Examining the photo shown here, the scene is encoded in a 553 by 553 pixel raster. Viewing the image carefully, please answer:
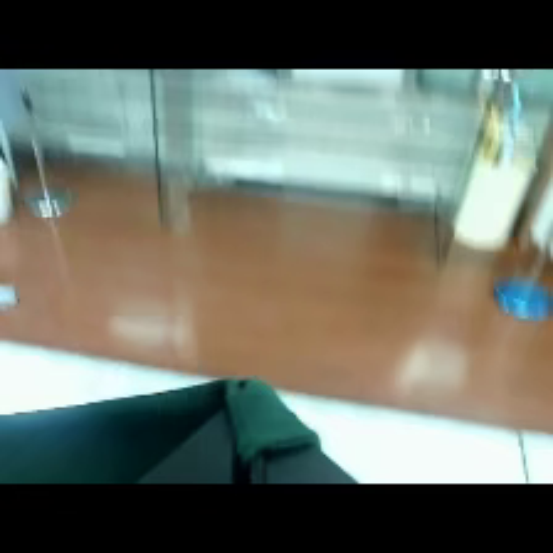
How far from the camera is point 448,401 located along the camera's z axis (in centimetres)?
98.0

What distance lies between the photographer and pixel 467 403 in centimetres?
97.7

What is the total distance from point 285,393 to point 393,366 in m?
0.218

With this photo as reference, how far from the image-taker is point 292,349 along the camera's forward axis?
1077 mm

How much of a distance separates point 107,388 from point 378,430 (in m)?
0.462

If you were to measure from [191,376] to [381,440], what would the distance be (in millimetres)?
344

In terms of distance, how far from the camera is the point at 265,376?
1.012 m

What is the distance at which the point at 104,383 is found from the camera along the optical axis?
0.985 metres

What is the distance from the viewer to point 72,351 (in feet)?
3.485

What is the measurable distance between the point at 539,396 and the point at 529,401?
25 mm

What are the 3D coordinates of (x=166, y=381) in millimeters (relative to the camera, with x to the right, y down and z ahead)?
(-130, 131, 999)

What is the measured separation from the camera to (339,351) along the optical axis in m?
1.077

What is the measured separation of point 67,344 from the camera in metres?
1.076

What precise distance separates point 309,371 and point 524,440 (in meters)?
0.364

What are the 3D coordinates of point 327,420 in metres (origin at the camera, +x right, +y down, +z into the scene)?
(0.143, 0.187, 0.928)

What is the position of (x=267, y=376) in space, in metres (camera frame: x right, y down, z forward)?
(0.050, 0.124, 1.012)

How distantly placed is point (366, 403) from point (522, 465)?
24.9cm

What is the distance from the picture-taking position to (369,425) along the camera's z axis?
0.920 meters
